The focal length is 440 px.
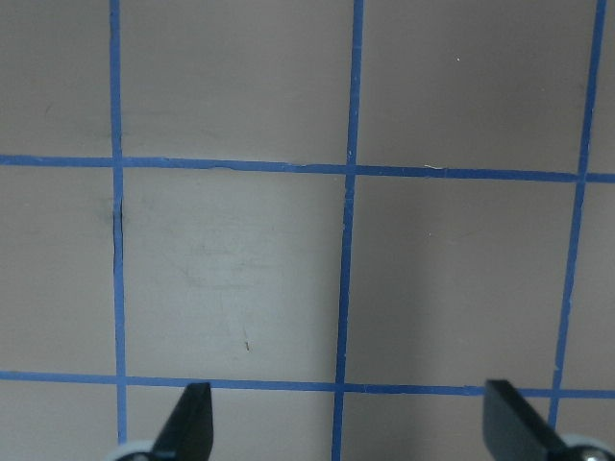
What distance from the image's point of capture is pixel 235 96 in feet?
1.473

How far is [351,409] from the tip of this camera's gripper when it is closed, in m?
0.363

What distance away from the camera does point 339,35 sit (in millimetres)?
442

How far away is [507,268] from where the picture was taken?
47.3 centimetres

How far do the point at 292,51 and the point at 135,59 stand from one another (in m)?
0.158

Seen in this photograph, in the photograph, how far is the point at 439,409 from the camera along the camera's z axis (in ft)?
1.619

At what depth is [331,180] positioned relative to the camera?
0.460m

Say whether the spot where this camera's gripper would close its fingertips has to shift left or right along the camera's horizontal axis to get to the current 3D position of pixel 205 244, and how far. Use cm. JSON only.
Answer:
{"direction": "left", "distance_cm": 12.4}

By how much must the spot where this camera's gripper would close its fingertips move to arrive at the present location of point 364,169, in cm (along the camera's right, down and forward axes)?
(4.3, -12.1, 29.9)

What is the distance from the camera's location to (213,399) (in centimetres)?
49.1

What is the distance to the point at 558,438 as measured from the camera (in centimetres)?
11.3

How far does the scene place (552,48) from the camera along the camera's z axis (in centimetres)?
44.4

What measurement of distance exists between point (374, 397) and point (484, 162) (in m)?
0.279

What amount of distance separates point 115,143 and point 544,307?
0.484 m

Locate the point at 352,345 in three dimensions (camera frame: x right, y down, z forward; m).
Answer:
(0.044, 0.126, 0.483)

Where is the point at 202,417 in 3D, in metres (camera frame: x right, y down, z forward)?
(-0.033, 0.056, 0.132)

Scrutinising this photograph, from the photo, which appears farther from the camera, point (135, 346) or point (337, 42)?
point (135, 346)

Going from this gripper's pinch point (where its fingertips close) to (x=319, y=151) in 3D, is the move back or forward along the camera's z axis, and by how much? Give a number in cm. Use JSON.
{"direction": "forward", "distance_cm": 29.6}

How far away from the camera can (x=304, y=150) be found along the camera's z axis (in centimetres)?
45.6

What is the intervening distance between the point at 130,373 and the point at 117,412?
0.049 metres

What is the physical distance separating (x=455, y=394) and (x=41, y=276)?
467mm

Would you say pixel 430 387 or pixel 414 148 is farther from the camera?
pixel 430 387

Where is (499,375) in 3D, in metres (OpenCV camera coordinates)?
(0.206, 0.160, 0.489)

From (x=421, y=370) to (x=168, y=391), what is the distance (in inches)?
10.98
